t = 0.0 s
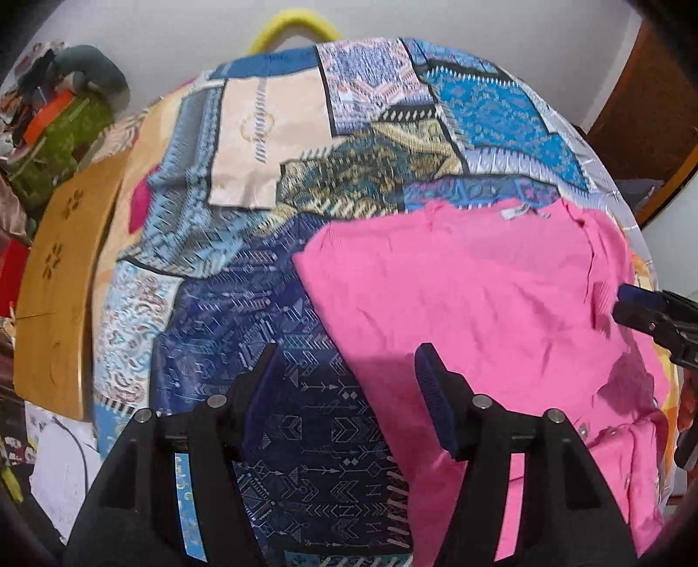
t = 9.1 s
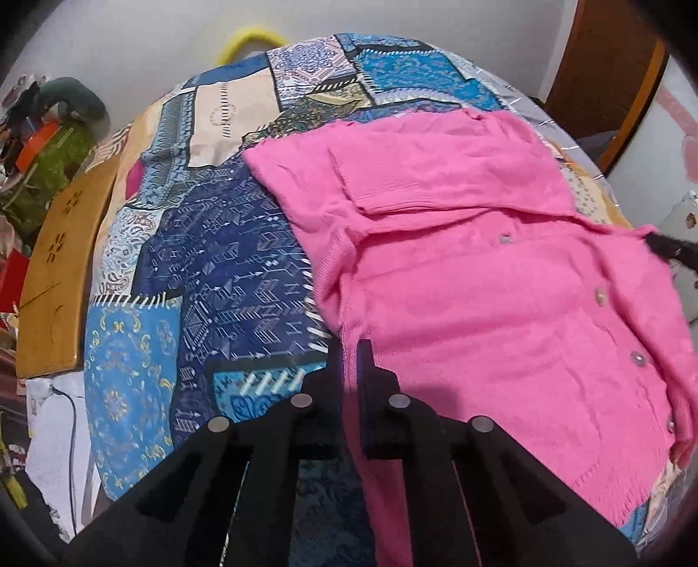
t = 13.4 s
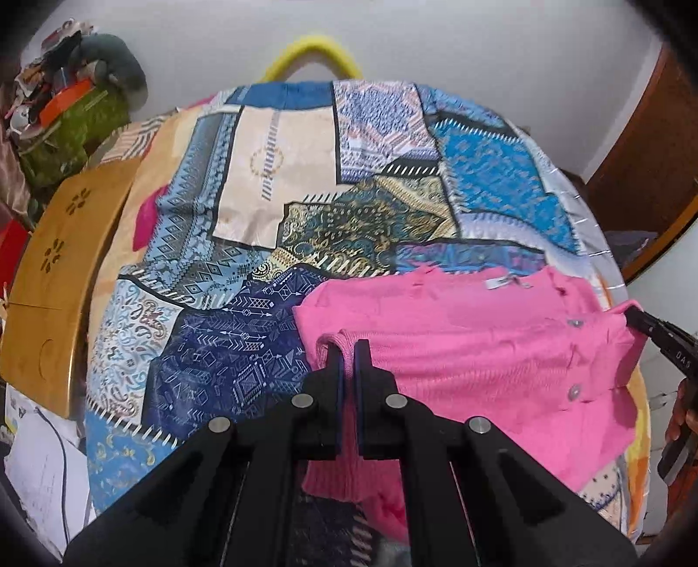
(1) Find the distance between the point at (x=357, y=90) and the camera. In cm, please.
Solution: 42.2 cm
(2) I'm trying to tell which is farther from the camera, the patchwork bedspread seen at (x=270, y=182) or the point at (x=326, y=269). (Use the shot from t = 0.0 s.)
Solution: the patchwork bedspread seen at (x=270, y=182)
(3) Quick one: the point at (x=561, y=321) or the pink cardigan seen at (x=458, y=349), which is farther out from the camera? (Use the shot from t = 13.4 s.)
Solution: the point at (x=561, y=321)
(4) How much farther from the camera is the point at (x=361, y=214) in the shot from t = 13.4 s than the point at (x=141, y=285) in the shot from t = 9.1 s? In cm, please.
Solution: 10.9 cm
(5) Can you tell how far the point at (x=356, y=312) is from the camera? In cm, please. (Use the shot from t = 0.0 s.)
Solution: 15.3 cm
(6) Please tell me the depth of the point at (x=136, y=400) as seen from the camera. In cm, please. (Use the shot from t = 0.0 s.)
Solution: 15.4 cm
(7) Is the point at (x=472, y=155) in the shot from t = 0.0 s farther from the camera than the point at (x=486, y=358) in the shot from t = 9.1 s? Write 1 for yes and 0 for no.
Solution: 1
